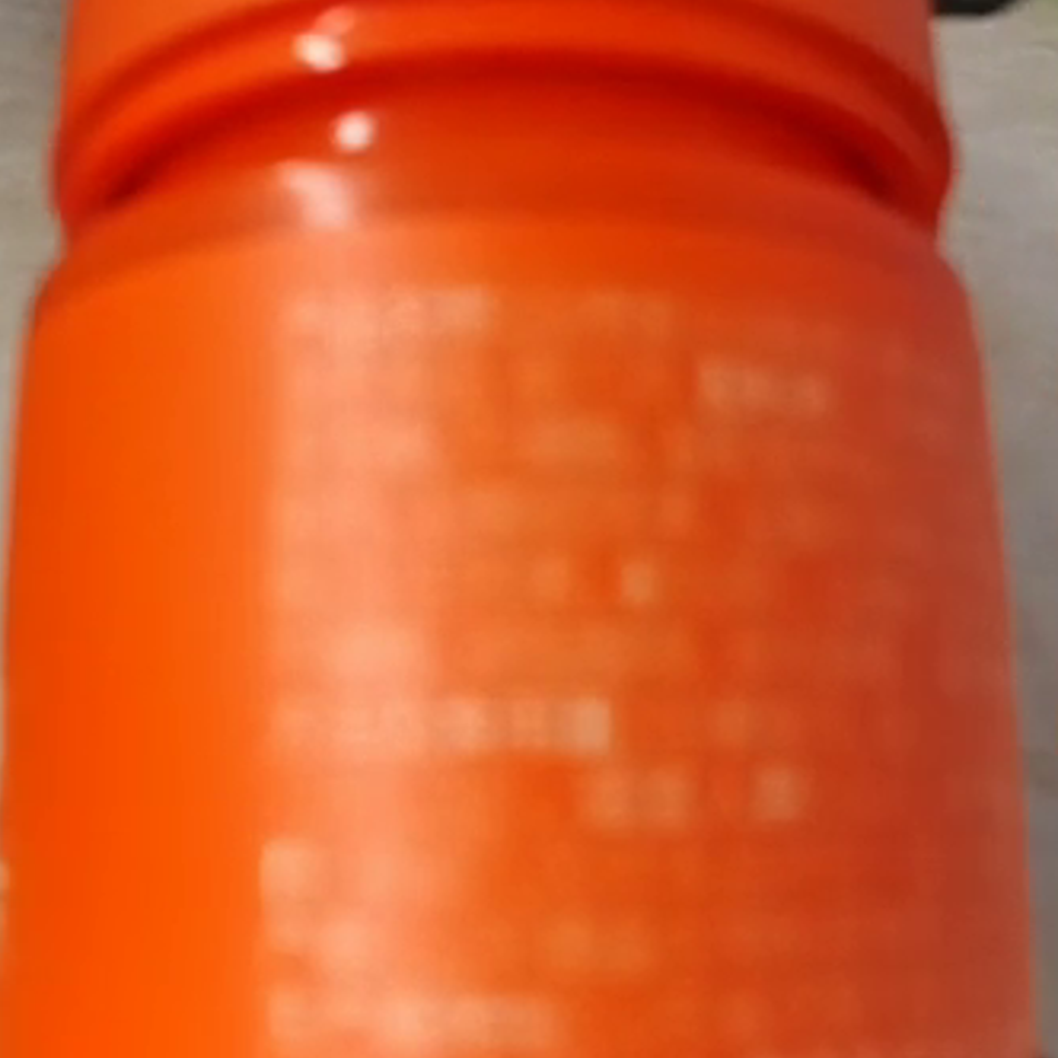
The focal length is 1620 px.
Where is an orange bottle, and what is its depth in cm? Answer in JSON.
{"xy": [511, 613], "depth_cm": 5.8}
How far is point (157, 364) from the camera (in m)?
0.07
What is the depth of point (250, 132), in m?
0.07
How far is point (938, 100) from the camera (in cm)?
7.9
